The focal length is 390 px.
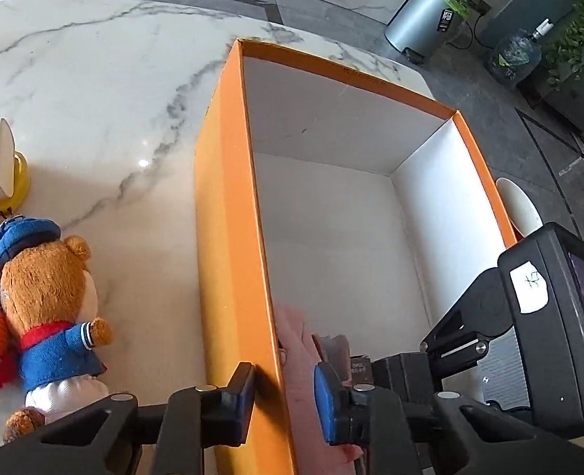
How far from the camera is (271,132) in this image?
1.083 ft

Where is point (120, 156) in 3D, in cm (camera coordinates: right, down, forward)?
(-14.3, -7.1, 29.8)

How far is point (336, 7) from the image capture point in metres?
1.583

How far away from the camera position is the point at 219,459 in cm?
20.6

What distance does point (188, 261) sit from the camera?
0.281 meters

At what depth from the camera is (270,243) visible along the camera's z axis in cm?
31.3

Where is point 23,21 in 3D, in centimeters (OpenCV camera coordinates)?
(-31.5, -26.9, 32.5)

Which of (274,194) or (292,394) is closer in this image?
(292,394)

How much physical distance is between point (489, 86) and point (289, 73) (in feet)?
7.193

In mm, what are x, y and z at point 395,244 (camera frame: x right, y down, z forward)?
(101, 6, 374)

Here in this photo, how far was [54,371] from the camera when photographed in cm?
15.9

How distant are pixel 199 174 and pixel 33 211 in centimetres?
13.4

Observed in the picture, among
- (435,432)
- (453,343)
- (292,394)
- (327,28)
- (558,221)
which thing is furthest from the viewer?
(558,221)

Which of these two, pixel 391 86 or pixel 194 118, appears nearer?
pixel 391 86

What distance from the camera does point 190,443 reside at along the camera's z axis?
69 mm

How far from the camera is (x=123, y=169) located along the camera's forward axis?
29.4 cm

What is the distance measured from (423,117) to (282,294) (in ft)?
0.679

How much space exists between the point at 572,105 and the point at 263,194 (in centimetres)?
293.5

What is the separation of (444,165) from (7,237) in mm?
355

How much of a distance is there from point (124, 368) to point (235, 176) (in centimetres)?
14.2

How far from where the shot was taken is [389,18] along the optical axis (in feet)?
5.505

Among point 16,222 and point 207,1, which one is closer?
point 16,222

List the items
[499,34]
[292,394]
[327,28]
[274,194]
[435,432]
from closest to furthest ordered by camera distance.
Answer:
[435,432] < [292,394] < [274,194] < [327,28] < [499,34]
